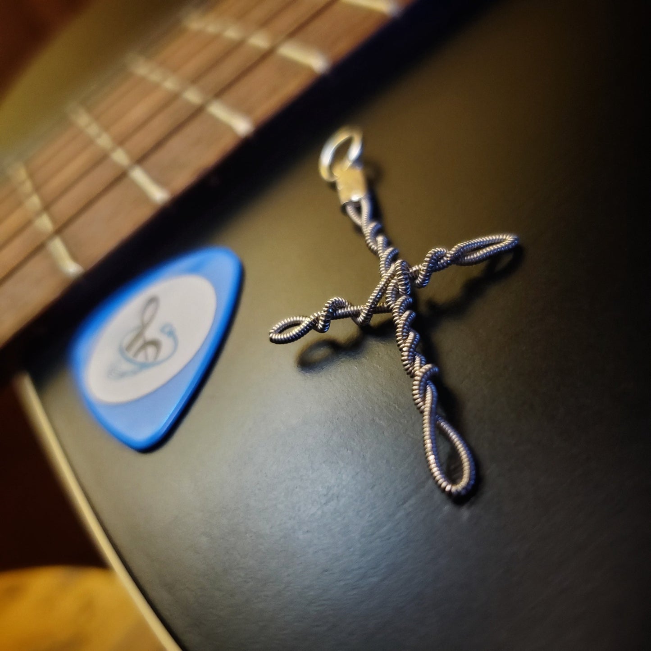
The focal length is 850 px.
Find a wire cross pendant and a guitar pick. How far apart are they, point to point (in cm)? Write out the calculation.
Wire cross pendant: at (393, 301), depth ≈ 10.2 cm
Guitar pick: at (156, 343), depth ≈ 11.9 cm
Gap across the image ≈ 3.3 cm
Depth gap = 11.9 − 10.2 = 1.7 cm
Straight-line distance = √(gap across the image² + depth gap²) = √(3.3² + 1.7²) = 3.7 cm
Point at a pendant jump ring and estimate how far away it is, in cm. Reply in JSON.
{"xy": [335, 146], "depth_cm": 12.4}
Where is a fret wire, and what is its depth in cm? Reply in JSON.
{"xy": [265, 42], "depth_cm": 14.6}
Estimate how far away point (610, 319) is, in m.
0.09
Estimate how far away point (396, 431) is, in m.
0.10
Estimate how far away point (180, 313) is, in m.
0.12
